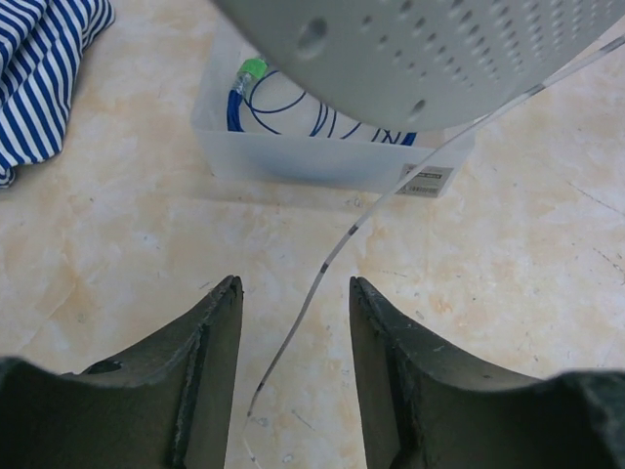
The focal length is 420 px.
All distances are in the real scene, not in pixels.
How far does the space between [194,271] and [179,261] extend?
0.044 feet

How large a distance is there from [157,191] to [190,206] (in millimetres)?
29

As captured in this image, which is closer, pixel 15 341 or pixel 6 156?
pixel 15 341

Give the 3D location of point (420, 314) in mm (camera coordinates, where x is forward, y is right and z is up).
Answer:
(268, 68, -50)

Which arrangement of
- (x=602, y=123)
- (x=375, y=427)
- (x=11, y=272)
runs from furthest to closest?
(x=602, y=123)
(x=11, y=272)
(x=375, y=427)

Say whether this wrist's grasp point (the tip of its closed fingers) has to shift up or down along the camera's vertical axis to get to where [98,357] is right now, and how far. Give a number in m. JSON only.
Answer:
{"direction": "down", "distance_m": 0.058}

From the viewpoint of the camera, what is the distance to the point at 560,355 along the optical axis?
258mm

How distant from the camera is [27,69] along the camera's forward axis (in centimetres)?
31.8

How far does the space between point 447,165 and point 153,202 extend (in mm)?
202

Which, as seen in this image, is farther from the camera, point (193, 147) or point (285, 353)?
point (193, 147)

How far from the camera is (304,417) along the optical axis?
9.70 inches

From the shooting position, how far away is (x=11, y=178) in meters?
0.297

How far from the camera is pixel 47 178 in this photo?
309 mm

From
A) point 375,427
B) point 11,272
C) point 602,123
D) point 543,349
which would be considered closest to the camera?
point 375,427

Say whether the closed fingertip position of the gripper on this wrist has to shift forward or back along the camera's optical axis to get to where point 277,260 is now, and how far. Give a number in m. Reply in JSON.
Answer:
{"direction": "forward", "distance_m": 0.134}

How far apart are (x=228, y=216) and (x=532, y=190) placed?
0.214m

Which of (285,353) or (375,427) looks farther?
(285,353)

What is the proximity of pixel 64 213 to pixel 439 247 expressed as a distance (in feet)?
0.873

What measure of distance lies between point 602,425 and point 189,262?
0.272 m

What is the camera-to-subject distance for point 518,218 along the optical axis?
29.2cm

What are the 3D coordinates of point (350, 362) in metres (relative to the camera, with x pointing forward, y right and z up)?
(0.258, 0.023, -0.078)

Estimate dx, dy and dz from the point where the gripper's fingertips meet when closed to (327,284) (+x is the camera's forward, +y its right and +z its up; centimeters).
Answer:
(12.7, 1.6, -1.3)

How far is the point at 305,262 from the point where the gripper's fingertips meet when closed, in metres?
0.133

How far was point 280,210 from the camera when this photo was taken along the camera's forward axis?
11.67 inches

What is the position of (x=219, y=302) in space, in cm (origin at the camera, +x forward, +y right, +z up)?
(11.4, -2.5, -1.8)

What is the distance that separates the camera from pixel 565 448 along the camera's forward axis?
3.6cm

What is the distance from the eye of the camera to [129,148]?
1.044ft
